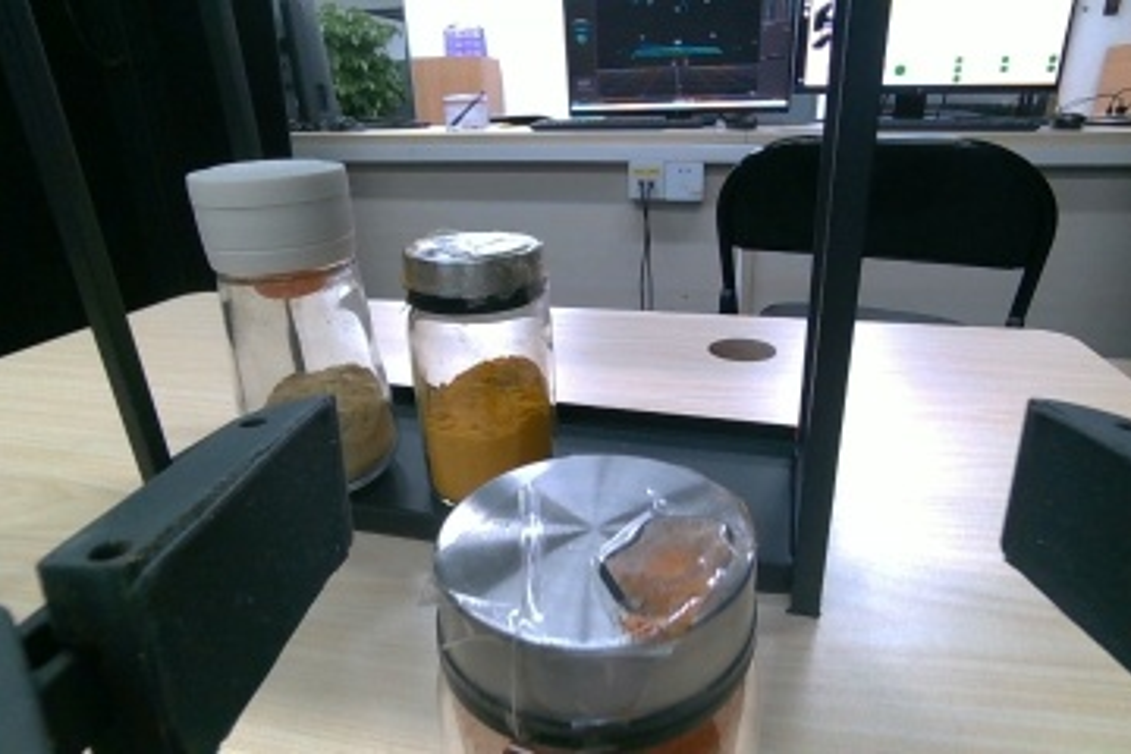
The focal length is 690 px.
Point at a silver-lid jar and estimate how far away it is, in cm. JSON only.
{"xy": [598, 614], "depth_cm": 11.9}
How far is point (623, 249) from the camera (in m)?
1.733
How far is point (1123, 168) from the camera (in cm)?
141.3
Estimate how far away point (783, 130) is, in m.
1.611
